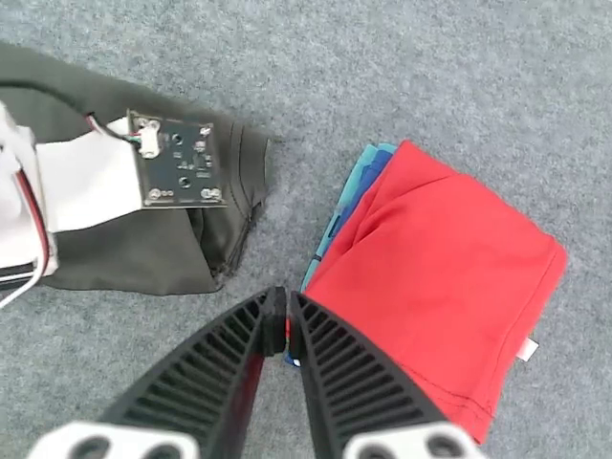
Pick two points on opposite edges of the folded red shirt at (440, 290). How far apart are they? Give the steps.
Real span ≈ 15.5 cm
Endpoints: (329, 226), (525, 339)
Span in the image = sqrt((525 - 329)^2 + (339 - 226)^2) = 226 px
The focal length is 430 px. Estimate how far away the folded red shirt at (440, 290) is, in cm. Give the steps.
Depth = focal length * real span / span in the image = 430 * 15.5 / 226 = 29.5 cm
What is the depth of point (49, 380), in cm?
26.8
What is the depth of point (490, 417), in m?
0.270
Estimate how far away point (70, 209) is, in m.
0.167
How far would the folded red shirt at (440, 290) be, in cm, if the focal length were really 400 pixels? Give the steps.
Depth = focal length * real span / span in the image = 400 * 15.5 / 226 = 27.4 cm
